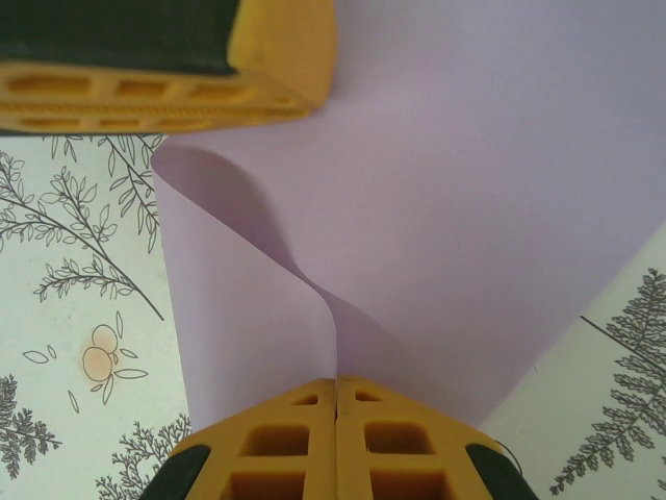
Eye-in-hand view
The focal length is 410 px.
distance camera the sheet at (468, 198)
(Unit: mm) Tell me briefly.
Close to 88 mm.
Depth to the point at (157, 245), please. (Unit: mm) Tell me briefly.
About 109 mm.
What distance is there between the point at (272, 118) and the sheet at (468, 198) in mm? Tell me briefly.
I'd say 46 mm.
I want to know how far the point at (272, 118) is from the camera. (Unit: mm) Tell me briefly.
89 mm or so.
